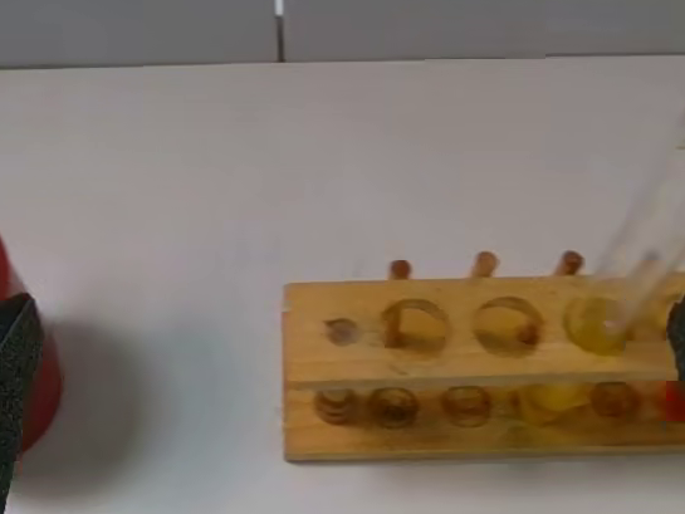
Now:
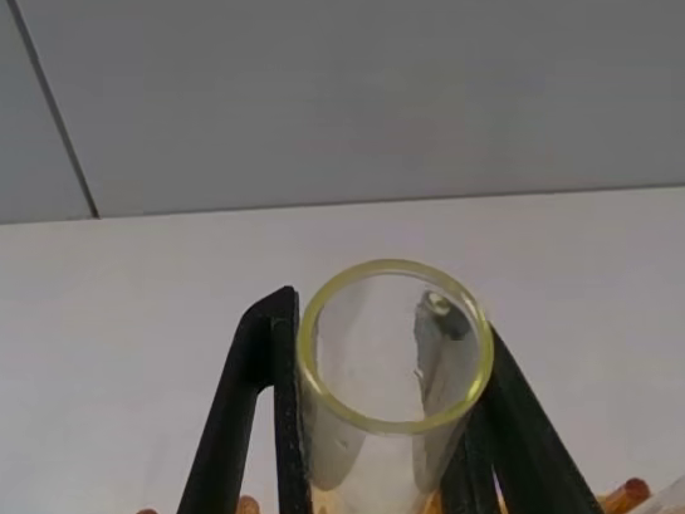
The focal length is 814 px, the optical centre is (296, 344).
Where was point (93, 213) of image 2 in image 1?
[280, 58]
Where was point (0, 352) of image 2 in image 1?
[203, 173]
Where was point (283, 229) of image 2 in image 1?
[454, 78]
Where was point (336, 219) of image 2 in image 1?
[503, 71]
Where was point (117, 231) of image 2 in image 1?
[301, 75]
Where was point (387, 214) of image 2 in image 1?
[550, 68]
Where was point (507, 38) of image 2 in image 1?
out of view
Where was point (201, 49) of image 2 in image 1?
out of view
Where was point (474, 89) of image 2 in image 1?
out of view
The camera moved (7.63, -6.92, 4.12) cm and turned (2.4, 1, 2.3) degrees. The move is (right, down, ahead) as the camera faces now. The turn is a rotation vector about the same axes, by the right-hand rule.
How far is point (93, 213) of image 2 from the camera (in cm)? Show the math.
Match in image 1: (280, 58)
Lens distortion: small
Corrected for the turn = (280, 58) rotated by (-2.4, -1, -2.3) degrees = (255, 97)
Disparity in x = 255 - 93 = 162 px
Pixels from centre = 255 - 296 = -41 px
Depth = (focal length · move right - pixels from centre · move ahead) / disparity = (814 · 7.63 - (-41) · 4.12) / 162 = (6210.82 - (-168.92)) / 162 = 6379.74 / 162 = 39.4 cm
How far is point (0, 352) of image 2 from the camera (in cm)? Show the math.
Match in image 1: (203, 173)
Lens distortion: small
Corrected for the turn = (203, 173) rotated by (-2.4, -1, -2.3) degrees = (183, 212)
Disparity in x = 183 - 0 = 183 px
Pixels from centre = 183 - 296 = -113 px
Depth = (focal length · move right - pixels from centre · move ahead) / disparity = (814 · 7.63 - (-113) · 4.12) / 183 = (6210.82 - (-465.56)) / 183 = 6676.38 / 183 = 36.5 cm
